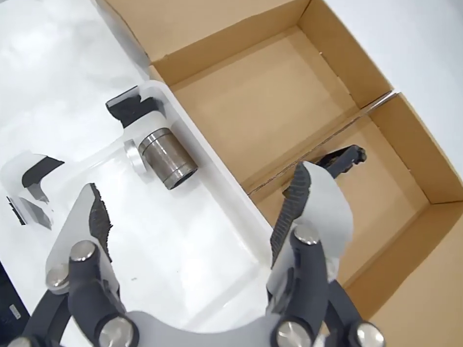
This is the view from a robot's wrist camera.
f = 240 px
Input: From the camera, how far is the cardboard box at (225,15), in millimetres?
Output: Looks like 349 millimetres.
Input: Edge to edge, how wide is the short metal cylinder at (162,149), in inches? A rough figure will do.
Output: My estimate is 2 inches.
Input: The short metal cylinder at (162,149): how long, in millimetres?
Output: Around 73 millimetres long.
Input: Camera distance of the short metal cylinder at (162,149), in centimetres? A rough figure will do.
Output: Somewhere near 30 centimetres.
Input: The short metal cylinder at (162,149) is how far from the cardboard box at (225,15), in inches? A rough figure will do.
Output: 9 inches or so.
